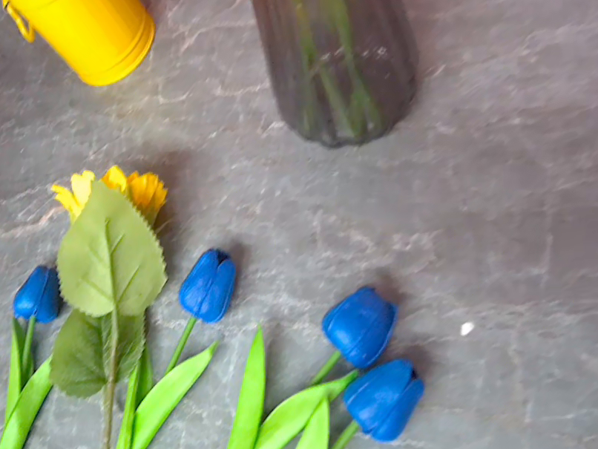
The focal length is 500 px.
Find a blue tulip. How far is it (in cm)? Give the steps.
Position in the image: (383, 398)
Edge pixels: (355, 422), (419, 380)
Apparent size = √((419 − 355)² + (422 − 380)²) = 77 px
Physical size ≈ 3.9 cm
Distance = focal length × physical size ÷ apparent size = 500 × 3.9 ÷ 77 = 25.3 cm
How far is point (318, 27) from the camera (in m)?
0.280
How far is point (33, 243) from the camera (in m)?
0.445
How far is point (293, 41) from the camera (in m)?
0.293
